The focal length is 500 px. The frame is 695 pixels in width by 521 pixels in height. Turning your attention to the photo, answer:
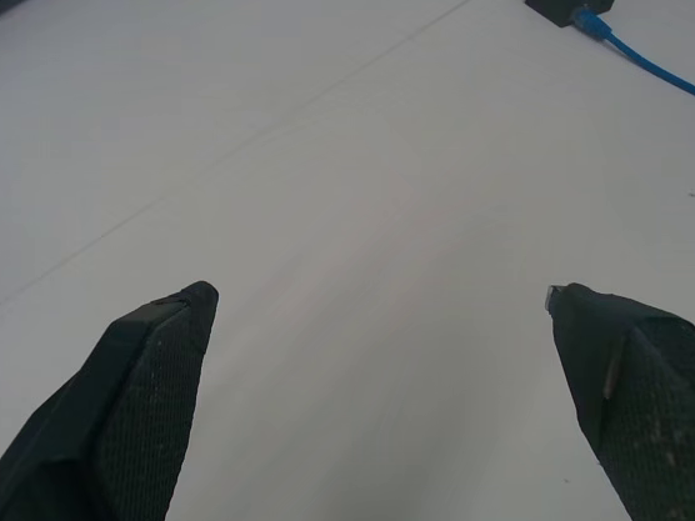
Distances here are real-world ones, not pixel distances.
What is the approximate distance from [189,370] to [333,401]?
0.362 feet

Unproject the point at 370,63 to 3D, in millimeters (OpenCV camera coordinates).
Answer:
(16, -141, 348)

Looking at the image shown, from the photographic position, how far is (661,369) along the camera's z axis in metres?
0.066

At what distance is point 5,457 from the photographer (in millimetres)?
57

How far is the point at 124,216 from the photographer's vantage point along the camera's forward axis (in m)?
0.261

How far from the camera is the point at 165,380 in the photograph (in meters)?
0.075

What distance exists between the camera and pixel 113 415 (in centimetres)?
6.0

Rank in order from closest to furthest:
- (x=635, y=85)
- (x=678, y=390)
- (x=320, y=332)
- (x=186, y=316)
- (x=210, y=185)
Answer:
(x=678, y=390)
(x=186, y=316)
(x=320, y=332)
(x=210, y=185)
(x=635, y=85)

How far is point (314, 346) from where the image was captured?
21.3cm

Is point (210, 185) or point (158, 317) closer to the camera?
point (158, 317)

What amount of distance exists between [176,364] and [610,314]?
2.79 inches

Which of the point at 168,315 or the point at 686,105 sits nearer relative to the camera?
the point at 168,315

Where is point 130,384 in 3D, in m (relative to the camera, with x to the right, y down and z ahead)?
(-0.029, 0.016, 0.064)

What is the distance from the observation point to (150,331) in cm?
7.3

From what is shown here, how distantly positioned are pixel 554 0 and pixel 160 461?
42.7 centimetres

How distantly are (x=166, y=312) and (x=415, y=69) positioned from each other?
12.33 inches

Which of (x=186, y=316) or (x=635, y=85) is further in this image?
(x=635, y=85)

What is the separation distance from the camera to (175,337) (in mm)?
80

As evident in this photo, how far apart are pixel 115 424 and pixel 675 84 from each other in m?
0.410

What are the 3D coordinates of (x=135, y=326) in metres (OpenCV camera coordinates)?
(-0.032, 0.010, 0.074)

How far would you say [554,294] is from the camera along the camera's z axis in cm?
10.5

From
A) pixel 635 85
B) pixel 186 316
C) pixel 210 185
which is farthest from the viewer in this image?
pixel 635 85
